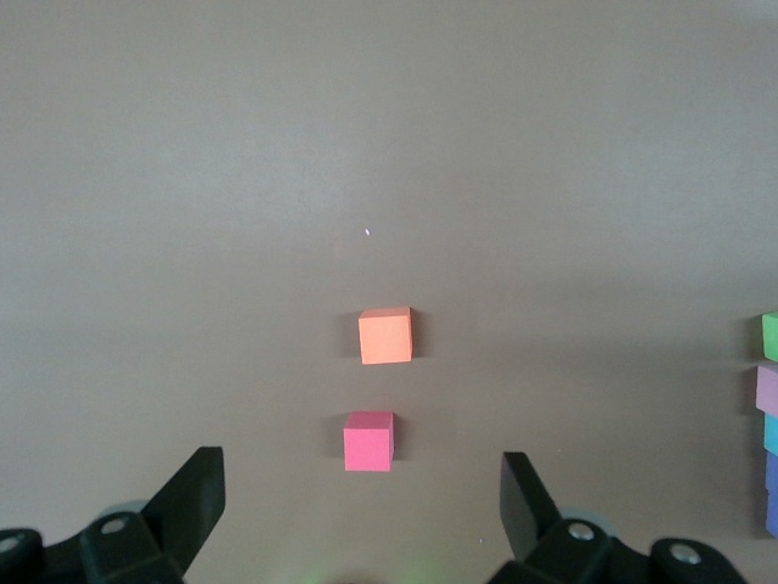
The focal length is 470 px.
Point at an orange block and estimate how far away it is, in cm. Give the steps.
Pixel: (384, 327)
Edges: (384, 309), (387, 362)
Apparent span = √((387 − 384)² + (362 − 309)²) = 53 px
Physical span ≈ 6.8 cm
Depth = focal length × physical span / apparent span = 470 × 6.8 / 53 = 60.3 cm
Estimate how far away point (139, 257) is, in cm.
65.9
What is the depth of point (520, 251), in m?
0.622
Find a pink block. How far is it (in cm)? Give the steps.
Pixel: (368, 431)
Edges: (368, 411), (368, 470)
Apparent span = 470 − 411 = 59 px
Physical span ≈ 7.7 cm
Depth = focal length × physical span / apparent span = 470 × 7.7 / 59 = 61.3 cm
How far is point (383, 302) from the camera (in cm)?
64.6
